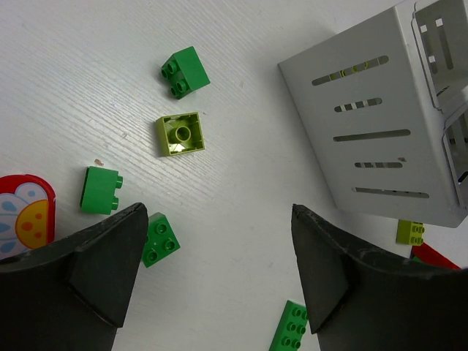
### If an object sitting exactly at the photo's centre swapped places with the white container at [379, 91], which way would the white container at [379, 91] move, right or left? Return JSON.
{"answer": "left"}

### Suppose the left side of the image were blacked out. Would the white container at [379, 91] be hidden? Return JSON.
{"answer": "no"}

